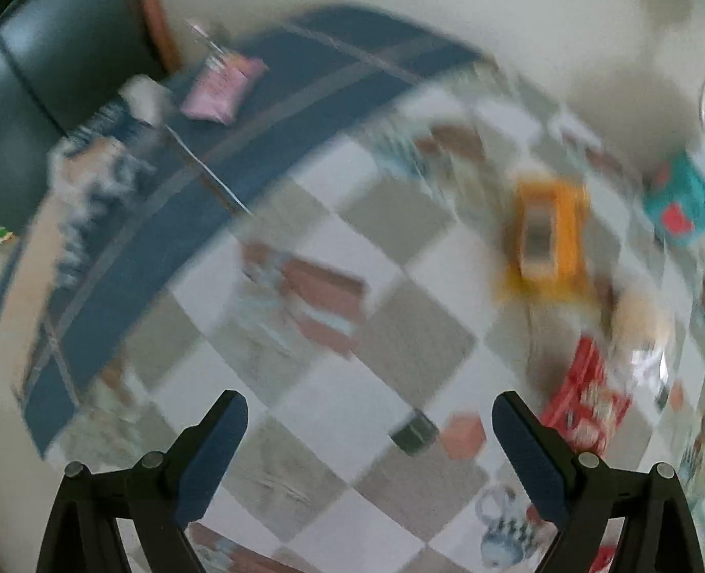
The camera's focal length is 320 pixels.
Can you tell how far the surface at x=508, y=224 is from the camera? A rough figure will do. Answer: The depth is 22 centimeters.
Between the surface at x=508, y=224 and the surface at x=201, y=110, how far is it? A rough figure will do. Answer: Close to 29 centimeters.
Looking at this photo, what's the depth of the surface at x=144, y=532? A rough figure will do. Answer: Estimated at 4 centimeters.
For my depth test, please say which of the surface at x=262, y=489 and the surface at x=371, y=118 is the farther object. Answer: The more distant is the surface at x=371, y=118.
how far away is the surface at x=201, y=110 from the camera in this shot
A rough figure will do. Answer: Close to 24 centimeters.
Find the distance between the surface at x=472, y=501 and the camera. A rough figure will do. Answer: Looks like 16 centimeters.
